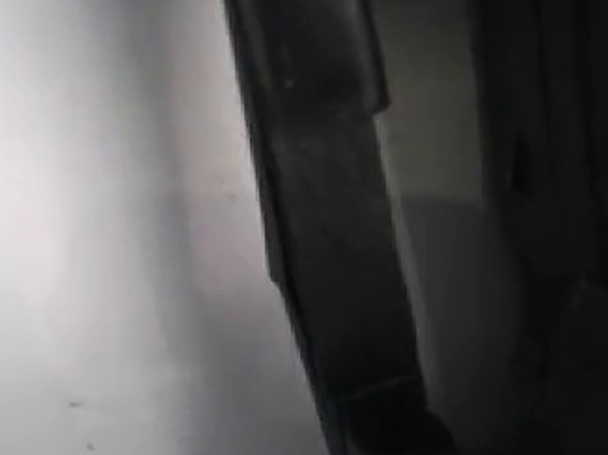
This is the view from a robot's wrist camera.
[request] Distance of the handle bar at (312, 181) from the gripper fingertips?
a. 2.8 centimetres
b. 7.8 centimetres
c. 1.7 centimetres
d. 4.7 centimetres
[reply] a
